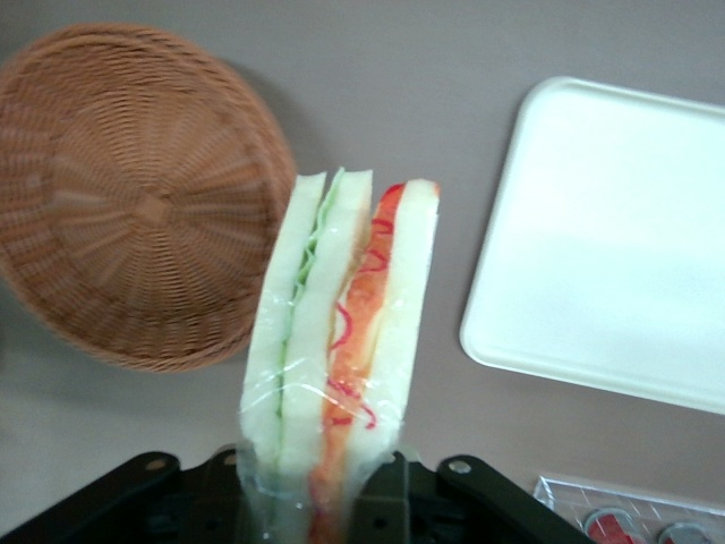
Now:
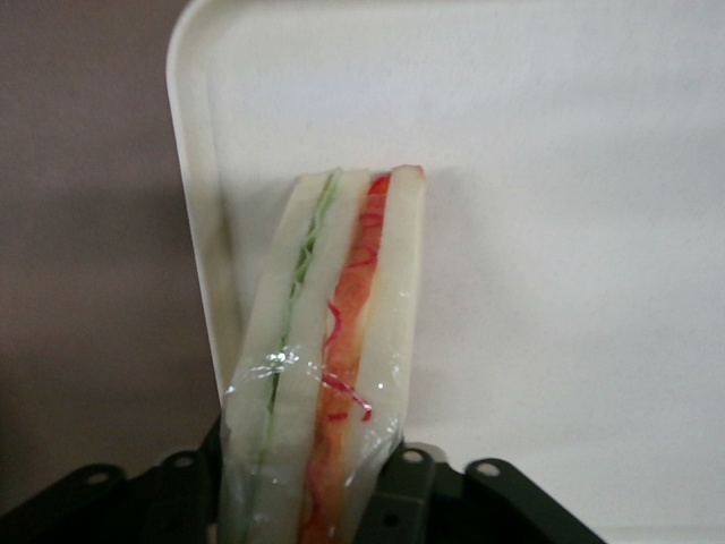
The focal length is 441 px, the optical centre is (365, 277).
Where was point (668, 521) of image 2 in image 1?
[668, 380]
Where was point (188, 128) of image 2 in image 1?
[517, 130]
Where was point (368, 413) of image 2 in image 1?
moved
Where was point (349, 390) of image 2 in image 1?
moved
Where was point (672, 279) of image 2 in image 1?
[707, 254]
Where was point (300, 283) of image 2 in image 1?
moved
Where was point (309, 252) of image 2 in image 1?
moved
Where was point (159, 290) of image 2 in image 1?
[467, 200]
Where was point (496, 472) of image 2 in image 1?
on the gripper
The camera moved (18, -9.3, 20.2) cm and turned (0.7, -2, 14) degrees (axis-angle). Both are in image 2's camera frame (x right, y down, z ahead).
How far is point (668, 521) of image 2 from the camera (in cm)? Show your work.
Same point in image 1: (668, 380)
Lens distortion: small
Corrected for the turn = (668, 380) rotated by (-0.7, 2, -14) degrees = (709, 308)
Parallax in y = 308 - 521 = -213 px
Pixels from centre = 308 - 277 = 31 px
Depth = (focal length * move down - pixels from centre * move ahead) / parallax = (441 * (-9.3) - 31 * 20.2) / (-213) = (-4101.3 - 626.2) / (-213) = -4727.5 / (-213) = 22.2 cm
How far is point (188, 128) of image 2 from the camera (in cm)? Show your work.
Same point in image 1: (517, 130)
Lens distortion: small
Corrected for the turn = (517, 130) rotated by (-0.7, 2, -14) degrees = (494, 100)
Parallax in x = 494 - 188 = 306 px
Pixels from centre = 494 - 365 = 129 px
Depth = (focal length * move right - pixels from centre * move ahead) / parallax = (441 * 18 - 129 * 20.2) / 306 = (7938 - 2605.8) / 306 = 5332.2 / 306 = 17.4 cm
